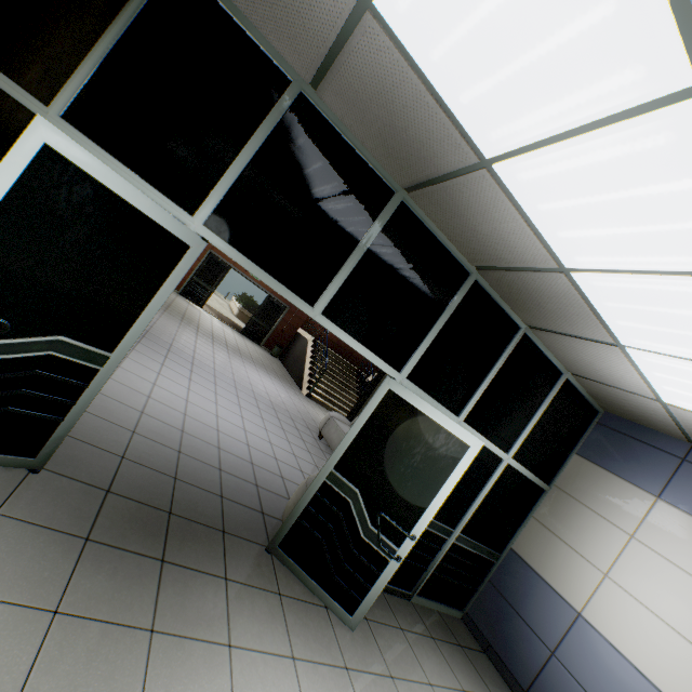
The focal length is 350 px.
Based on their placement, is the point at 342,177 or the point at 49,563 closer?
the point at 49,563

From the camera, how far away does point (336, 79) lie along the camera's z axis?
220cm

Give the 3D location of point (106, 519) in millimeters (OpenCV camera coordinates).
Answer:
(-1667, 1208, 2408)

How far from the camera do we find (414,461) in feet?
10.2

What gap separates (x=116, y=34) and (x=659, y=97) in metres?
2.75

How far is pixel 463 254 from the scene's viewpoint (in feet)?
10.5

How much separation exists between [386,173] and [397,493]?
273 cm

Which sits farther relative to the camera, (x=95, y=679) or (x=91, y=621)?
(x=91, y=621)

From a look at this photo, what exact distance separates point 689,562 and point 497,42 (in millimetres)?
4639

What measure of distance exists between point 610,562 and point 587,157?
13.8ft

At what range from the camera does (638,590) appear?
3.45 m

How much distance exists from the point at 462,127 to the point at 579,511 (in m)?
4.48

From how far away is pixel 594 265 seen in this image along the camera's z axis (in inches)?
87.4

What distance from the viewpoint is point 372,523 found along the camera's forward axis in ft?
10.1

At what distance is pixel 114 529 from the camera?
7.80 feet

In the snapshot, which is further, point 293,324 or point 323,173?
point 293,324

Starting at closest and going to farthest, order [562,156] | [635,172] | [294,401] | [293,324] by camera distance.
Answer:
1. [635,172]
2. [562,156]
3. [294,401]
4. [293,324]

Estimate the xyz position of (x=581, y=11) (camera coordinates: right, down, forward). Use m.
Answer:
(0.79, -1.12, 1.16)

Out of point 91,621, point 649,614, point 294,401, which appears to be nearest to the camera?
point 91,621

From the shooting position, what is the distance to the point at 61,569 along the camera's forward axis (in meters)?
1.93

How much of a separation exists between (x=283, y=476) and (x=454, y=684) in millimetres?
2854

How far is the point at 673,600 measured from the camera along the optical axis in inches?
128

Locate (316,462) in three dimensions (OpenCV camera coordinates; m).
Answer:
(-0.55, 2.14, 6.36)
